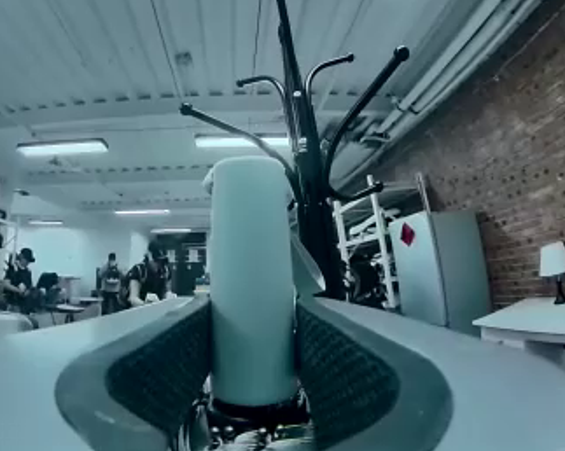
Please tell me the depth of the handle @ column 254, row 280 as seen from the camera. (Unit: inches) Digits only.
4
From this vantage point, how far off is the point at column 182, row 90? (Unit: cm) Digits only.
219
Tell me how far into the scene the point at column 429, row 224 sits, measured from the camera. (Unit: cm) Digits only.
189
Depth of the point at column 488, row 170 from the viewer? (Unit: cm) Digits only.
186
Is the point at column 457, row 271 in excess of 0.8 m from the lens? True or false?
true
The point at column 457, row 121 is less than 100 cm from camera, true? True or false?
false
